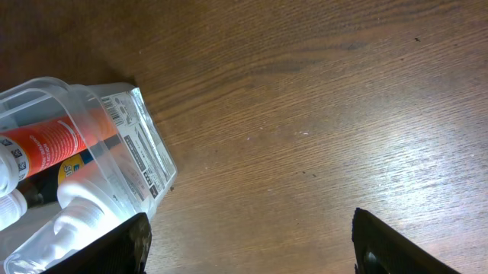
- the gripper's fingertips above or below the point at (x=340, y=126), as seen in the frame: Below.
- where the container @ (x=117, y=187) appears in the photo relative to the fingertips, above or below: Above.
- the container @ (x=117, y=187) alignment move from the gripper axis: Left: 86mm, down: 32mm.
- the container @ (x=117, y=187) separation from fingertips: 114mm.
